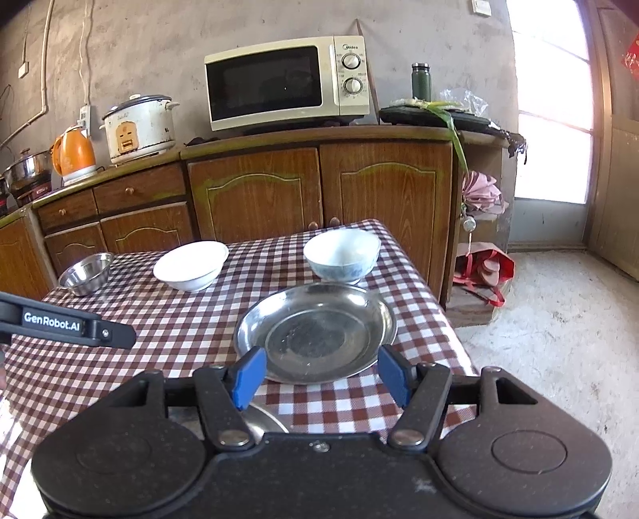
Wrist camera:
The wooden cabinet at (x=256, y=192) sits 0.78 m from the camera.
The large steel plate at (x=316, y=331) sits 0.41 m from the camera.
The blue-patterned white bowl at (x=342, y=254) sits 0.55 m from the camera.
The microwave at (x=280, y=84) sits 0.70 m from the camera.
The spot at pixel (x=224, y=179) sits 0.76 m from the camera.
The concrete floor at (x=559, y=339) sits 0.86 m from the camera.
